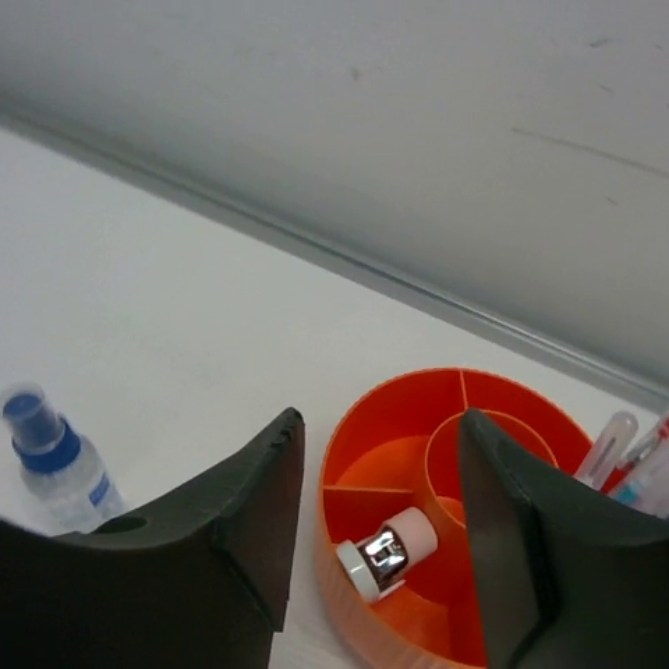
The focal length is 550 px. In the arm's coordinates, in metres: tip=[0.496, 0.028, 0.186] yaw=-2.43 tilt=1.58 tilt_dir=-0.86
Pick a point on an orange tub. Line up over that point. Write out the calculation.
Orange tub: pixel (389, 463)
Where the gripper would land: (339, 565)
Gap right in the image ≈ 0.030 m
Gap up in the image ≈ 0.078 m
Image right, in the arm's axes = (cos(yaw), sin(yaw)) = (cos(-2.43), sin(-2.43)) = (-0.757, -0.653)
Image up, in the arm's axes = (-sin(yaw), cos(yaw)) = (0.653, -0.757)
Move = gap right × image right + gap up × image up = 0.030 × (-0.757, -0.653) + 0.078 × (0.653, -0.757) = (0.028, -0.079) m
New position = tip + move = (0.496, 0.028) + (0.028, -0.079) = (0.524, -0.051) m
Length of the move = √(0.028² + (-0.079)²) = 0.084 m
Already lined up (within 0.02 m)? 0.084 ≥ 0.02, so no
